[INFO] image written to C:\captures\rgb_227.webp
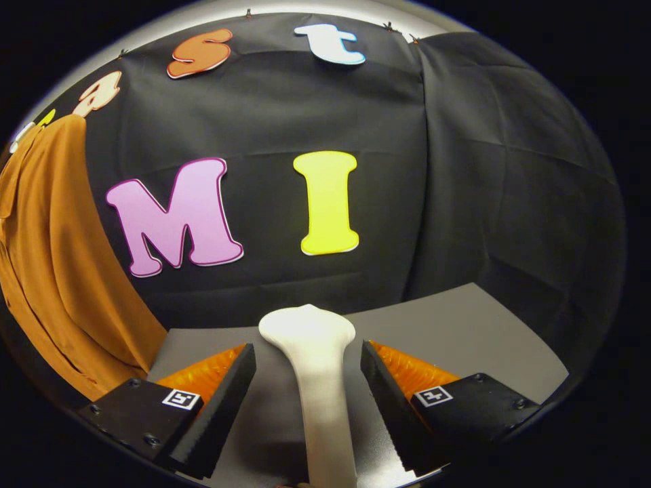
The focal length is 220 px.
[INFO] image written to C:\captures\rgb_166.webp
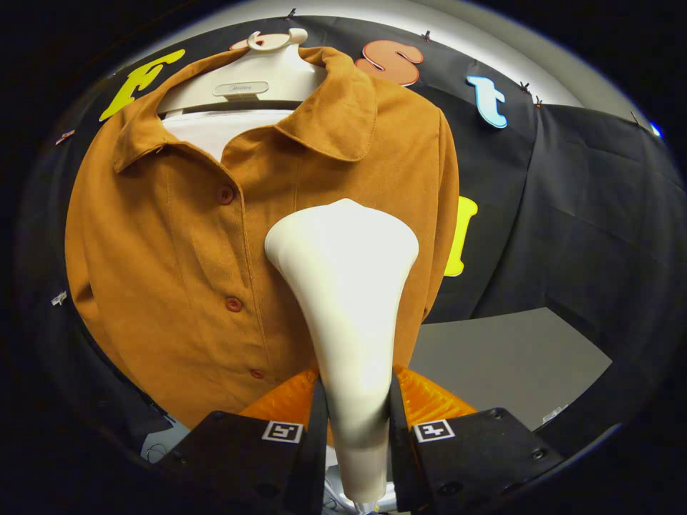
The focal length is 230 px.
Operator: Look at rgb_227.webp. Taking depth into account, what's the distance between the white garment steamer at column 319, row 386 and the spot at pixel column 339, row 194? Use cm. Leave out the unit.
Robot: 54.6
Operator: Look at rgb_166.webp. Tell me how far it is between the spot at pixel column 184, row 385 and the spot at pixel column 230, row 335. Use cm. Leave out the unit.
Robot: 12.5
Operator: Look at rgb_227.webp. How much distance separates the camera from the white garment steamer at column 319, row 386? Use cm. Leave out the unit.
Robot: 16.8
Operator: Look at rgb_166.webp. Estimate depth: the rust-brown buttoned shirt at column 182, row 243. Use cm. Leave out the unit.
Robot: 15.9
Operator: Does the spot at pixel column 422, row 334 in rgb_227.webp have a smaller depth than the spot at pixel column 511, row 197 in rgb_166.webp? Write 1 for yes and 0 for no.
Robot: 1
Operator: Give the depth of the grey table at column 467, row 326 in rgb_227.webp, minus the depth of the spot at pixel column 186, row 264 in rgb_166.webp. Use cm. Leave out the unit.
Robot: 8.2
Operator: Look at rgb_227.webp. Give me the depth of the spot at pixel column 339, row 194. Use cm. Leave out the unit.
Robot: 61.3
